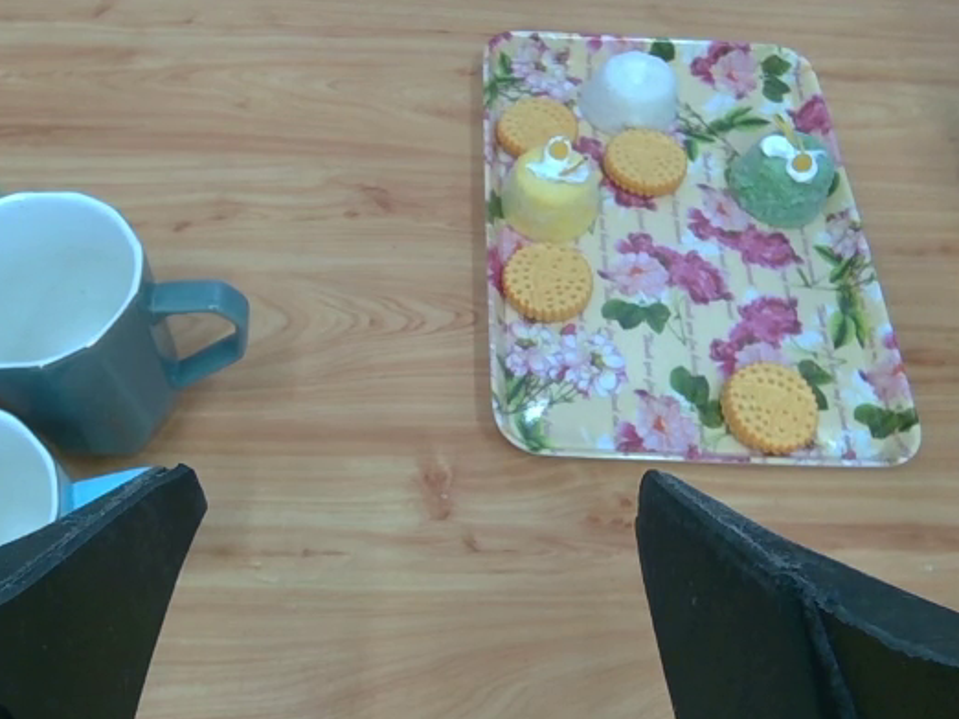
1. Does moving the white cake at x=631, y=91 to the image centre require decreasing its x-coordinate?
yes
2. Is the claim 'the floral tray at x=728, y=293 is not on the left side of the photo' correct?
yes
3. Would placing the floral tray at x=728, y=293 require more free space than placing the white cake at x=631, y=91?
yes
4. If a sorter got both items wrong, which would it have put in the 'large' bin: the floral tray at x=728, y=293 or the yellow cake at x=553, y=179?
the yellow cake
